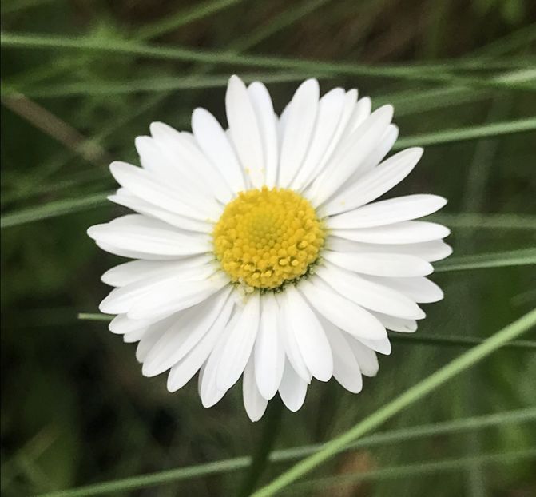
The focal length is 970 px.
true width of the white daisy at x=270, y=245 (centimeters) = 2.3
